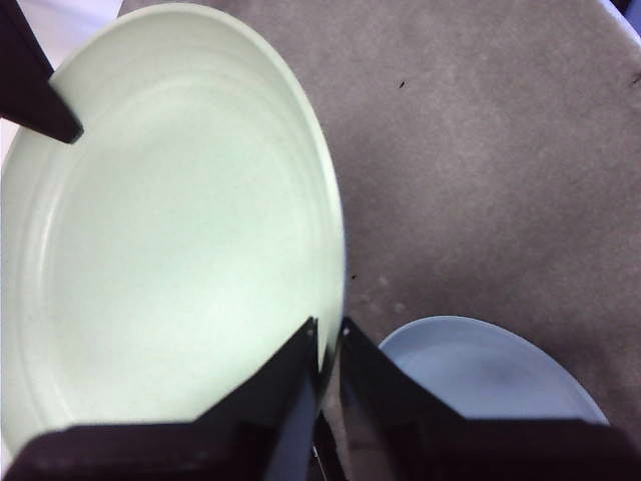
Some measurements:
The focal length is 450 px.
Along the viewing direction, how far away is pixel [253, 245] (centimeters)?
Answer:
15.9
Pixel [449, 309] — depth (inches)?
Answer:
13.2
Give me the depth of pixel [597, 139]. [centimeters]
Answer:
26.0
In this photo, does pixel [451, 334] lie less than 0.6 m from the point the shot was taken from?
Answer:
Yes.
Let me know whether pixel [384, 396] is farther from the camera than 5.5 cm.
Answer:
Yes.
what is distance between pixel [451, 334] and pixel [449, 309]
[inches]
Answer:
1.0
